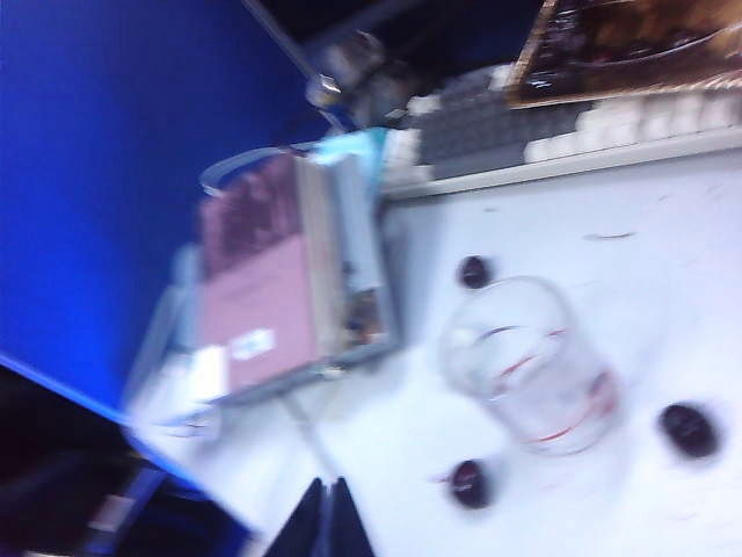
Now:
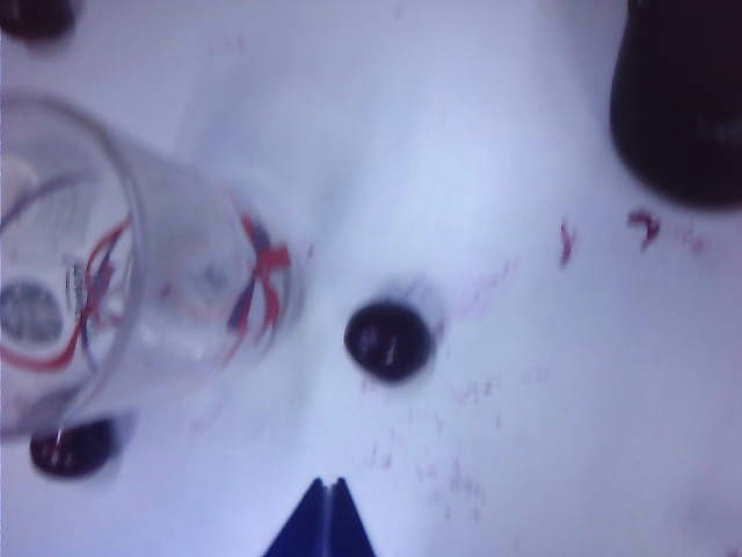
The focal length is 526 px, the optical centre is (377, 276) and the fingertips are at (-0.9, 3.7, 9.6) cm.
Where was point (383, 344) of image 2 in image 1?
[683, 420]
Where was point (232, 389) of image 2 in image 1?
[572, 466]
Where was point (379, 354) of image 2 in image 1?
[681, 428]
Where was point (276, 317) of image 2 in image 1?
[610, 413]
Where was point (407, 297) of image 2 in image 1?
[700, 411]
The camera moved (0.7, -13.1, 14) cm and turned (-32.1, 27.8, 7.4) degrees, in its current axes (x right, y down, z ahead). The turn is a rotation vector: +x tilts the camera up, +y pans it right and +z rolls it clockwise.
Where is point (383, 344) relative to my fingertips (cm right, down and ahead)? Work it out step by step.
Same point in image 1: (683, 420)
Lens distortion: small
Without the rotation = (683, 420) rotated by (32.1, -27.8, -7.4) degrees = (393, 92)
Parallax in y = 92 - 344 = -252 px
Pixels from centre = 92 - 276 = -184 px
Depth = (focal length × move down - pixels from centre × move ahead) / parallax = (526 × (-13.1) - (-184) × 14) / (-252) = (-6890.6 - (-2576)) / (-252) = -4314.6 / (-252) = 17.1 cm
Right of the camera = (x - centre x) × depth / focal length = (383 - 377) × 17.1 / 526 = 0.2 cm
Down from the camera = (y - centre y) × depth / focal length = (344 - 276) × 17.1 / 526 = 2.2 cm
From the fingertips = (right, down, depth) - fingertips = (0.2, 2.2, 17.1) - (-0.9, 3.7, 9.6) = (1.1, -1.5, 7.5) cm
Between the fingers? no
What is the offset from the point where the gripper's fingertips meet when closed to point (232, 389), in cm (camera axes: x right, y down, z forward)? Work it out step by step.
Same point in image 1: (572, 466)
Lens distortion: small
Without the rotation = (572, 466) rotated by (32.1, -27.8, -7.4) degrees = (302, 147)
Parallax in y = 147 - 389 = -242 px
Pixels from centre = 147 - 276 = -129 px
Depth = (focal length × move down - pixels from centre × move ahead) / parallax = (526 × (-13.1) - (-129) × 14) / (-242) = (-6890.6 - (-1806)) / (-242) = -5084.6 / (-242) = 21.0 cm
Right of the camera = (x - centre x) × depth / focal length = (232 - 377) × 21.0 / 526 = -5.8 cm
Down from the camera = (y - centre y) × depth / focal length = (389 - 276) × 21.0 / 526 = 4.5 cm
From the fingertips = (right, down, depth) - fingertips = (-5.8, 4.5, 21.0) - (-0.9, 3.7, 9.6) = (-4.9, 0.8, 11.4) cm
Between the fingers? no
